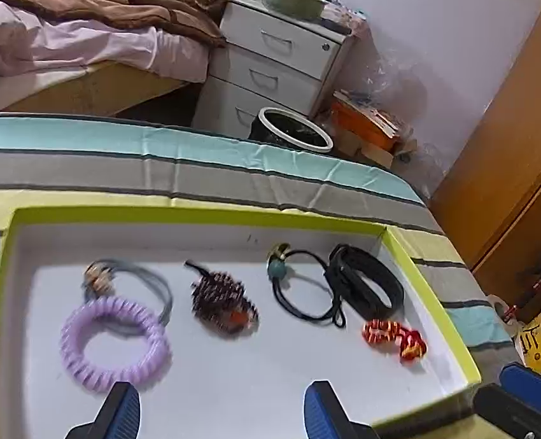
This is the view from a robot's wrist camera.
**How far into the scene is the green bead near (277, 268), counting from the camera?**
261 millimeters

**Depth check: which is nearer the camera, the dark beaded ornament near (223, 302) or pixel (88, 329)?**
pixel (88, 329)

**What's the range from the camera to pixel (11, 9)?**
586 millimeters

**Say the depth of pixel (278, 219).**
277 millimeters

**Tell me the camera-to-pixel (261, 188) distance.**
357 millimeters

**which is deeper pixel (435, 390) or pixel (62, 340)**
pixel (435, 390)

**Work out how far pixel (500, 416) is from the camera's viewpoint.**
152 millimeters

